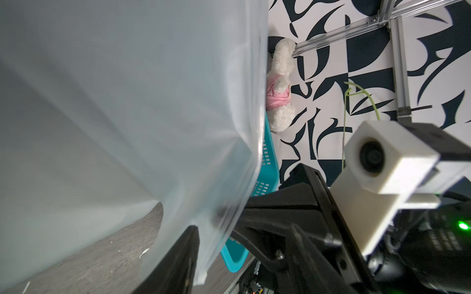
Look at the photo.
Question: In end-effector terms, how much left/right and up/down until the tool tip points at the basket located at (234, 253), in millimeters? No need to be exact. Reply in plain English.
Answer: Getting the TCP in line with the basket located at (234, 253) takes 9 millimetres to the left and 203 millimetres down.

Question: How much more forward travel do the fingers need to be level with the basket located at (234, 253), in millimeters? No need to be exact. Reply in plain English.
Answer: The remaining forward travel before the fingers are even with the basket located at (234, 253) is 110 millimetres.

